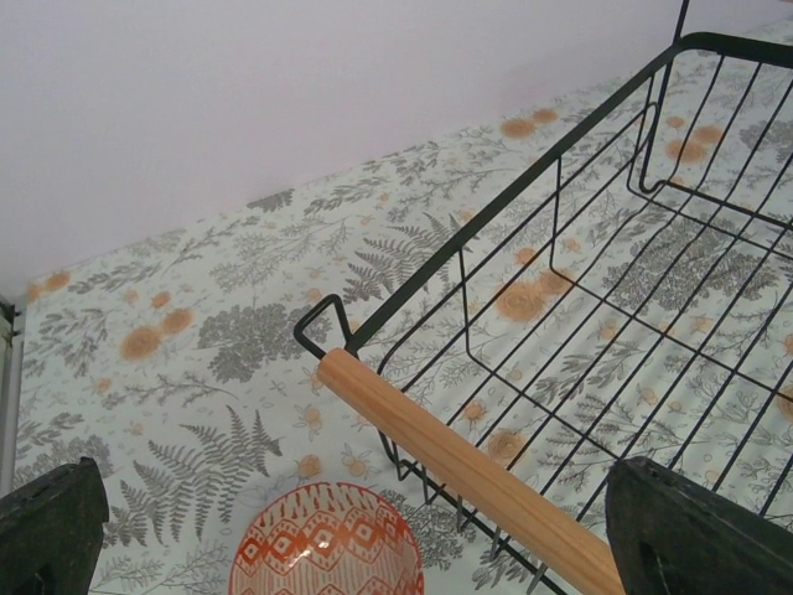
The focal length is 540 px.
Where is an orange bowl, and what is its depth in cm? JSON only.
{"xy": [326, 548], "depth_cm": 36.8}
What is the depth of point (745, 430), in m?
0.385
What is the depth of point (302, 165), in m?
0.626
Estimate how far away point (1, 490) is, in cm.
46.0
